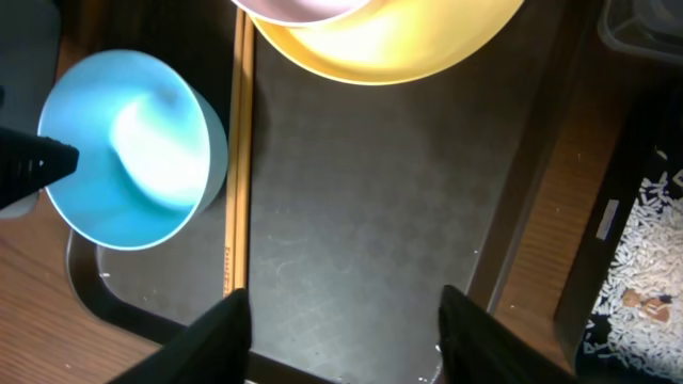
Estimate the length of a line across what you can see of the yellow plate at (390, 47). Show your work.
True size ≈ 12.7 cm
Edges: (285, 56), (503, 26)
Size in pixels = √((503 − 285)² + (56 − 26)²) = 220 px
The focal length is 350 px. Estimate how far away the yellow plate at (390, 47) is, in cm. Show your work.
Depth = focal length × true size / size in pixels = 350 × 12.7 / 220 = 20.2 cm
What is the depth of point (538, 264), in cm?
21.6
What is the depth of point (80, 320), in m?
0.28
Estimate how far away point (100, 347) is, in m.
0.28
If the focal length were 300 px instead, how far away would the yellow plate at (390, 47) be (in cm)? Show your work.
Depth = focal length × true size / size in pixels = 300 × 12.7 / 220 = 17.3 cm
